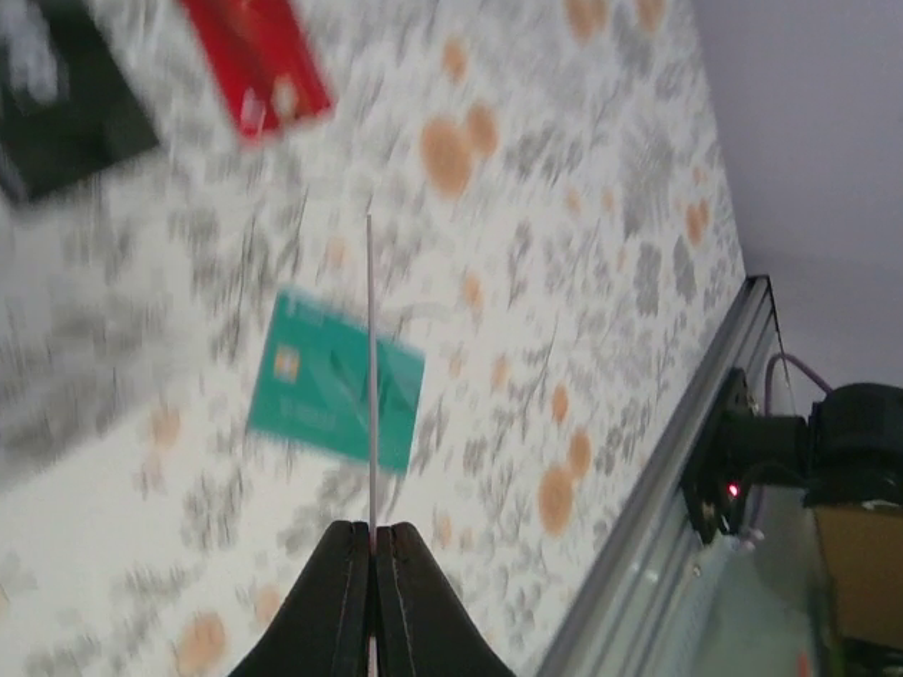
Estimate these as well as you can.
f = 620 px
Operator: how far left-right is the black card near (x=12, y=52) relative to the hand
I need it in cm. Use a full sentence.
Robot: The left-right offset of the black card near (x=12, y=52) with respect to the end effector is 9.9 centimetres to the left.
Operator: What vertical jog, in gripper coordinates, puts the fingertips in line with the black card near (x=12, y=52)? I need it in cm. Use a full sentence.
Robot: The TCP, moving up or down in the end effector's frame to center on the black card near (x=12, y=52), needs to go 7.0 centimetres up.
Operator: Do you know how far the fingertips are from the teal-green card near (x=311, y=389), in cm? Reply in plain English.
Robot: Straight-line range from the fingertips to the teal-green card near (x=311, y=389): 14.1 centimetres.
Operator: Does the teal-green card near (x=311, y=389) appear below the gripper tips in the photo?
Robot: No.
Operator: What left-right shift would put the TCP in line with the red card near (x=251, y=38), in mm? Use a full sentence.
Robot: Centering the tool tip on the red card near (x=251, y=38) calls for a sideways translation of 45 millimetres to the left.
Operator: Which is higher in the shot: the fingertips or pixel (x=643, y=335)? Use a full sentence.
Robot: Pixel (x=643, y=335) is higher in the shot.
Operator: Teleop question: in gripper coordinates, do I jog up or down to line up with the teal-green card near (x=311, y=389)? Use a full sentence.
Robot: In the tool frame, pointing straight at the teal-green card near (x=311, y=389) requires the gripper to move down.
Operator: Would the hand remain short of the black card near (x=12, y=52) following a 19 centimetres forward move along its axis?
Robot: No.
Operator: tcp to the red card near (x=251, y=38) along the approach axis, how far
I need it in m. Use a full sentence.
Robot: The red card near (x=251, y=38) lies ahead of the gripper tips, along the gripper axis, by 0.178 metres.
